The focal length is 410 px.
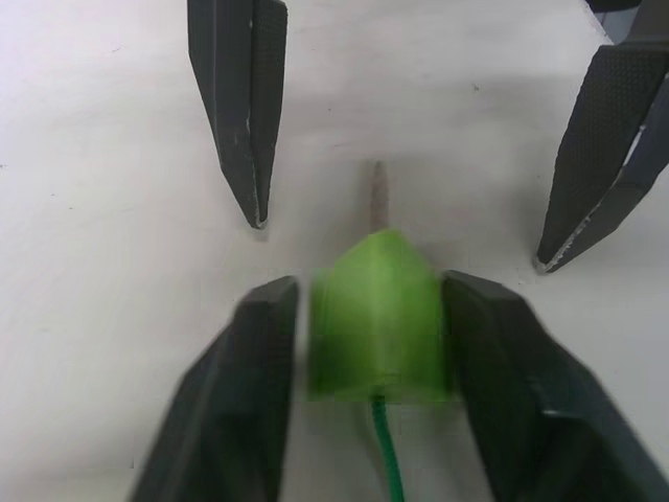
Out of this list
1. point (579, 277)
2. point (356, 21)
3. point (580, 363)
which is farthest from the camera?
point (356, 21)

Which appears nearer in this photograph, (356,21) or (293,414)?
(293,414)

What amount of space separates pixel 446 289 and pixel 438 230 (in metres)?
0.027

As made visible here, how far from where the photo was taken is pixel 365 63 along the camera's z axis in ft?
0.495

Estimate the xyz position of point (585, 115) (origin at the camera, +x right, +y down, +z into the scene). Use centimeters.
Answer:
(5.4, -2.9, 8.8)

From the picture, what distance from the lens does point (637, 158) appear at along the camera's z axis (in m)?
0.079

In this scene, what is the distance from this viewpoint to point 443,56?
0.497 feet

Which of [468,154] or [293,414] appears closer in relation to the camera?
[293,414]

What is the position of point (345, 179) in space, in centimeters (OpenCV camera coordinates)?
(0.3, -2.1, 12.4)

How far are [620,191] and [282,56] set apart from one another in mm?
77

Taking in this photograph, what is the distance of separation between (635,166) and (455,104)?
70mm

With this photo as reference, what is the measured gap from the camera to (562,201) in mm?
97

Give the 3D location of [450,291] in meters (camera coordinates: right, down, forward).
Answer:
(0.025, 0.009, 0.089)

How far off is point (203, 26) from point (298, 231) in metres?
0.055

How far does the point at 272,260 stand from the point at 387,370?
0.159ft

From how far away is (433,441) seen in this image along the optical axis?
0.086 meters

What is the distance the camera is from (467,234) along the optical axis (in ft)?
0.369

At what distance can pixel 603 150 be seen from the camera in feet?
0.277

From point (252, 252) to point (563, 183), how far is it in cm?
8.0

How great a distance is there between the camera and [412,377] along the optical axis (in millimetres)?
78

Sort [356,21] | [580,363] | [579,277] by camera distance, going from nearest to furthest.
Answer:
[580,363]
[579,277]
[356,21]

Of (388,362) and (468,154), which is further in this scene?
(468,154)

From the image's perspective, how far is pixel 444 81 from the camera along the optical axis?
0.476 ft
